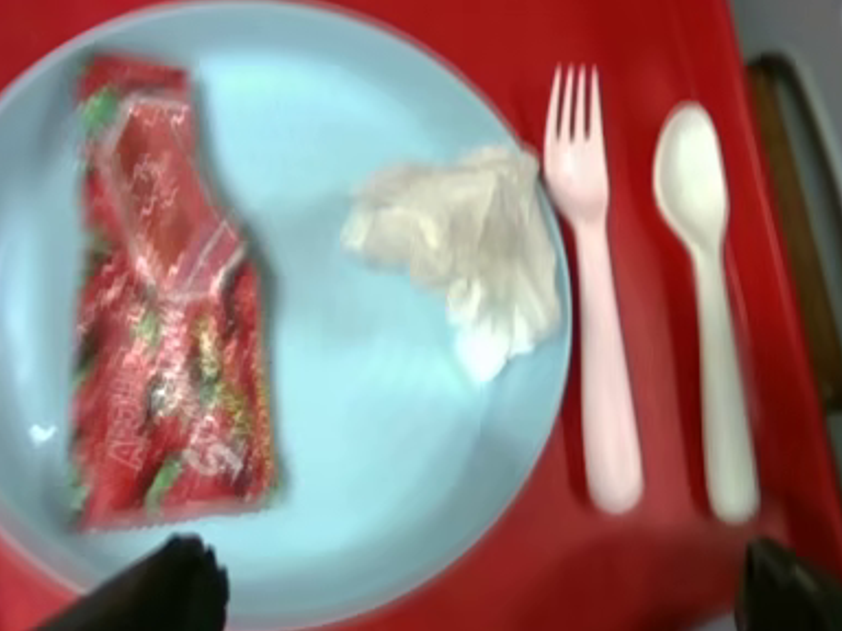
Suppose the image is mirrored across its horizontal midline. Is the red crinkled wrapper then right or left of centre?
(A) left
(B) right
A
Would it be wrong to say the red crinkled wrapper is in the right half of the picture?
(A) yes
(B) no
A
